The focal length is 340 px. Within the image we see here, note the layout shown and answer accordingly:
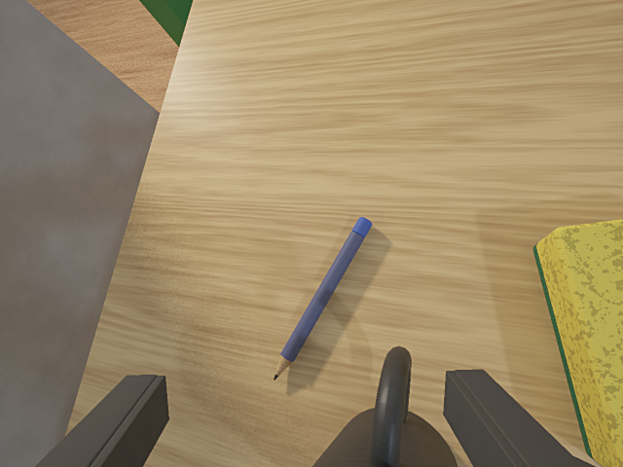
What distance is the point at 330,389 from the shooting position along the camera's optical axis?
0.688 feet

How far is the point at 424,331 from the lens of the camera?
203 millimetres

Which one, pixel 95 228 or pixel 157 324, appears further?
pixel 95 228

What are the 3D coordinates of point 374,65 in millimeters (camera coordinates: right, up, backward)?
(49, 132, -265)

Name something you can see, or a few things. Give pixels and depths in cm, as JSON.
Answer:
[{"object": "pen", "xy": [323, 295], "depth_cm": 21.7}]

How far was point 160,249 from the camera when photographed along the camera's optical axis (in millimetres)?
280

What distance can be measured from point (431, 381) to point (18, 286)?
23.45 inches

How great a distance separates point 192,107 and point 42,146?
14.60 inches

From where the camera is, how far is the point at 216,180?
11.08 inches

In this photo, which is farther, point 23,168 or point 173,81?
point 23,168

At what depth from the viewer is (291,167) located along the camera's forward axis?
262mm

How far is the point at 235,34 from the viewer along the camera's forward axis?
323 mm

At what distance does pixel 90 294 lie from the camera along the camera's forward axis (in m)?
0.613

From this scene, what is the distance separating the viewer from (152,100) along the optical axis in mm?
1533

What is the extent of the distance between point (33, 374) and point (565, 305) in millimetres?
699

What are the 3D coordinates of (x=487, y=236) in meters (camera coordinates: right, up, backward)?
(0.108, -0.002, -0.206)

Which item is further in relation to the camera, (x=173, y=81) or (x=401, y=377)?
(x=173, y=81)

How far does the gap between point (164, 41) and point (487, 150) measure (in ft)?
6.059
